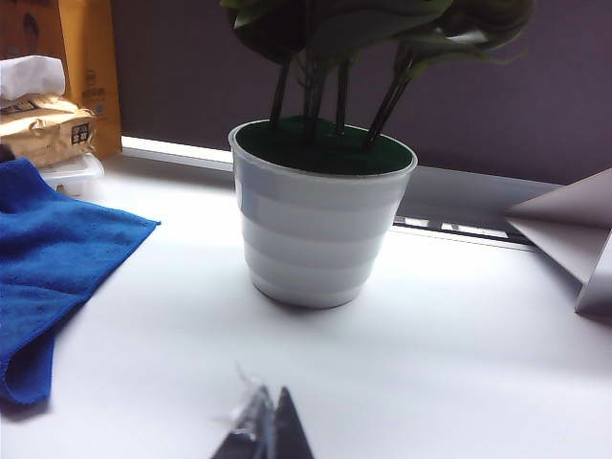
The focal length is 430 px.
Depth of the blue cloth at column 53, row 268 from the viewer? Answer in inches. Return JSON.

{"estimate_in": 15.3}

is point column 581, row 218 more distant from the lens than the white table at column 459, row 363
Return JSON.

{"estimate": true}

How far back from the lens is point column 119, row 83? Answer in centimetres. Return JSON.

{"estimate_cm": 65.8}

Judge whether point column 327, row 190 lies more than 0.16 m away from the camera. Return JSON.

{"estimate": true}

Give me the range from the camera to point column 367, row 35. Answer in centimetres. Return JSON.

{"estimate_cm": 26.4}

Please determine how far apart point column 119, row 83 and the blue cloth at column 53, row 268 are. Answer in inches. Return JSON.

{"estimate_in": 14.8}

